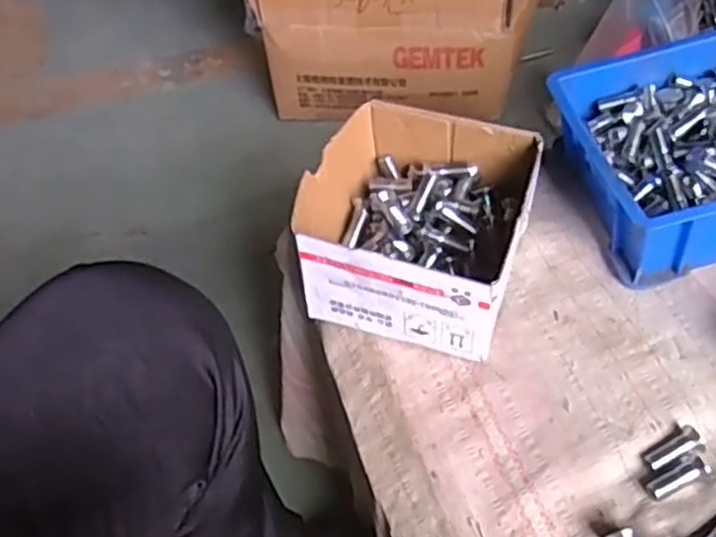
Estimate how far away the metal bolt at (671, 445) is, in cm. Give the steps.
Edges: (644, 462), (697, 431)
Actual span ≈ 3.7 cm
Apparent span = √((697 - 644)² + (462 - 431)²) = 61 px
Focal length ≈ 750 px
Depth = focal length · actual span / apparent span = 750 · 3.7 / 61 = 45.5 cm
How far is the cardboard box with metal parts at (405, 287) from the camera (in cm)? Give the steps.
Edges: (437, 112), (379, 336)
Actual span ≈ 15.9 cm
Apparent span = √((437 - 379)² + (336 - 112)²) = 231 px
Depth = focal length · actual span / apparent span = 750 · 15.9 / 231 = 51.6 cm
